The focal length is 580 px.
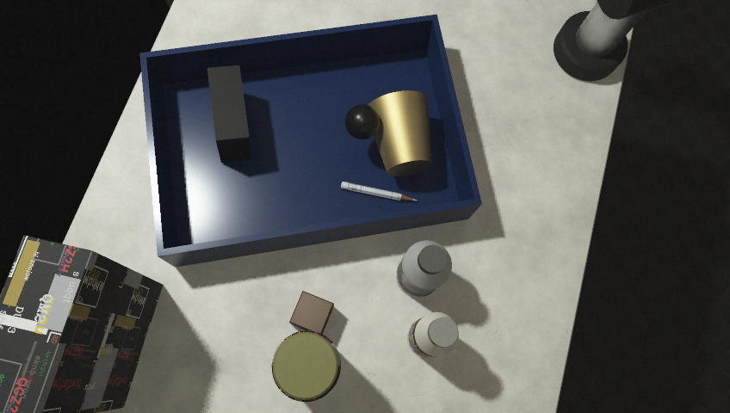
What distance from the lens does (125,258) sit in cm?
73.3

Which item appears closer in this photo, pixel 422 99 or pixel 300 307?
pixel 300 307

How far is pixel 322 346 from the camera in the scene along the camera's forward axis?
1.870 feet

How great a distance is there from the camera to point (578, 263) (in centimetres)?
75.8

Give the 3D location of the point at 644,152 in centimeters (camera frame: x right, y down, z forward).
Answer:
(84.1, -16.2, 176.0)

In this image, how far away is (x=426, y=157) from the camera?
0.72 m

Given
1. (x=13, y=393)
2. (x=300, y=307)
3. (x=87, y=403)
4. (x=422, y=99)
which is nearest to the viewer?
(x=13, y=393)

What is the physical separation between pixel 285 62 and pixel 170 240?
0.931 ft

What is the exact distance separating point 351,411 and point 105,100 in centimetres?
90.7

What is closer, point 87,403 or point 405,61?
point 87,403

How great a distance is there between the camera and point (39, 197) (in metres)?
1.12

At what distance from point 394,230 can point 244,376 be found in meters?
0.26

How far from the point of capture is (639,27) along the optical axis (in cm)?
187.6

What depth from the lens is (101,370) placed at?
595 mm

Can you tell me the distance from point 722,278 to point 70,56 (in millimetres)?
1740

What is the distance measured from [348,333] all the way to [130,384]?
0.26m

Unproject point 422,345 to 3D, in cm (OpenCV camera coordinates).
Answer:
(6.2, 15.0, 63.2)

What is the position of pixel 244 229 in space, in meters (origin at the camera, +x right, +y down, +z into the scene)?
(-0.154, 0.029, 0.747)

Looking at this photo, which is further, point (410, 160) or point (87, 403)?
point (410, 160)

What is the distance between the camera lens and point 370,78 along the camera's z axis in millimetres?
812

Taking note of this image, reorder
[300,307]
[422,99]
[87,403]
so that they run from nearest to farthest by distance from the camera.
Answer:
[87,403], [300,307], [422,99]

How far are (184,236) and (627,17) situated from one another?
24.00 inches

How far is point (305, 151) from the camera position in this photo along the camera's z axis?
2.556 feet
